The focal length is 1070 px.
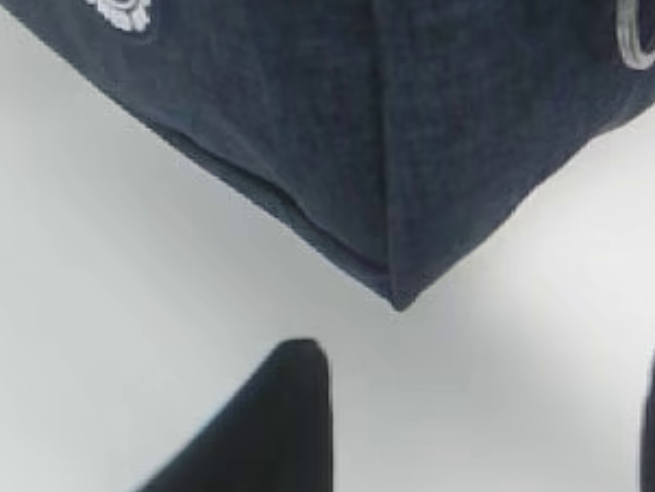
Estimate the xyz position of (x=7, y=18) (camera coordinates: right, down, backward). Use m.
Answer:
(-0.091, -0.066, -0.319)

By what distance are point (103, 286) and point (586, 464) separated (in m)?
0.137

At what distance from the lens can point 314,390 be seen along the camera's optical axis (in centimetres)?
10.8

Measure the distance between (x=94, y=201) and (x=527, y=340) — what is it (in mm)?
124

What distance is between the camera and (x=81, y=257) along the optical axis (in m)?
0.302

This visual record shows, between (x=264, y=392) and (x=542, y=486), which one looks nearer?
(x=264, y=392)

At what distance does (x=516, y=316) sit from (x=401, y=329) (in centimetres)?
3.2

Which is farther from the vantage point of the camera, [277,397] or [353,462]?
[353,462]

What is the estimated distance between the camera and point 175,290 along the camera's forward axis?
11.77 inches

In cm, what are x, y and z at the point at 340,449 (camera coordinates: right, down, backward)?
(0.4, 5.2, -28.8)

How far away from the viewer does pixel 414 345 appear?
293mm

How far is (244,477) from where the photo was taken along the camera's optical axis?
9.1cm

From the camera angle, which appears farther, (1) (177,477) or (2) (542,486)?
(2) (542,486)

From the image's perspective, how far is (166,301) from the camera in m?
0.298

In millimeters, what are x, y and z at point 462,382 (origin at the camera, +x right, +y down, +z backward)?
(36, 36, -290)

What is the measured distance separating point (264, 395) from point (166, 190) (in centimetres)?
20.5

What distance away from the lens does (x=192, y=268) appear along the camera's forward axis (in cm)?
30.0

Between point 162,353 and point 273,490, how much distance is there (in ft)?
0.673

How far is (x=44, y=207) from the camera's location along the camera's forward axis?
0.306 metres

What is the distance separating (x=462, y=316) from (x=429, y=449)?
0.117ft

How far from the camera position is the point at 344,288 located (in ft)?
0.975
